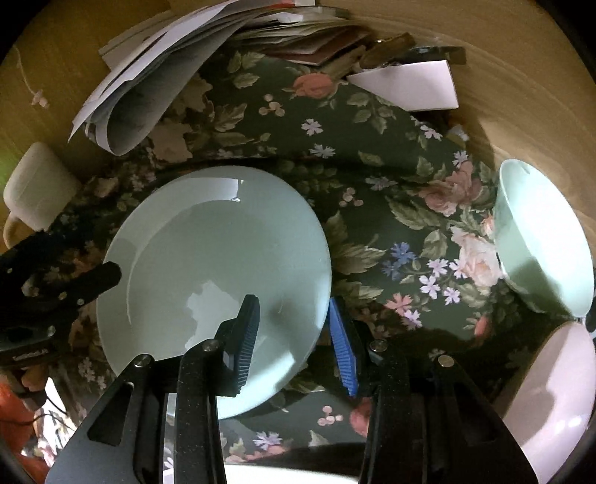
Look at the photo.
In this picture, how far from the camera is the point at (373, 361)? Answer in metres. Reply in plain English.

I'd estimate 0.069 m.

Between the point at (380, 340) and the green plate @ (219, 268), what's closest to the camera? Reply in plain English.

The point at (380, 340), by the look of it.

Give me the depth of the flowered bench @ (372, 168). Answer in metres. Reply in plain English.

Its depth is about 0.142 m.

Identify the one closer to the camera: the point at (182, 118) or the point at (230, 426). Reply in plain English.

Looks like the point at (230, 426).

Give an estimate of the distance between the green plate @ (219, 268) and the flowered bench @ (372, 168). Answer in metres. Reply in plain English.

I'd say 0.126 m.

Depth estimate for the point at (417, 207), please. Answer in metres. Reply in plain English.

Roughly 0.153 m from the viewpoint.

